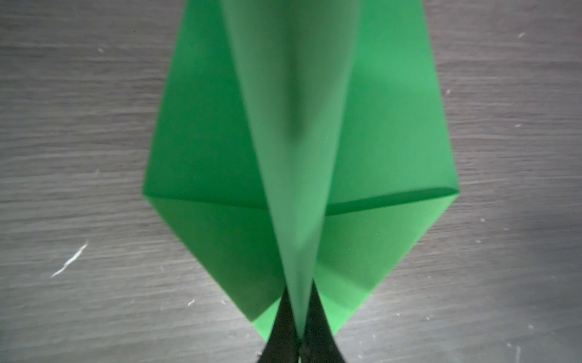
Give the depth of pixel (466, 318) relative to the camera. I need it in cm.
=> About 14.7 centimeters
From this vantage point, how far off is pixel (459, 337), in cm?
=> About 15.0 centimeters
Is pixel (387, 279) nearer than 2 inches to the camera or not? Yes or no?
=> No
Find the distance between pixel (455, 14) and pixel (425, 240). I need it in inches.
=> About 4.7 inches
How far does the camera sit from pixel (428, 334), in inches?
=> About 5.7 inches
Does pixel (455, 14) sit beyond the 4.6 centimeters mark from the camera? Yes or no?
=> Yes
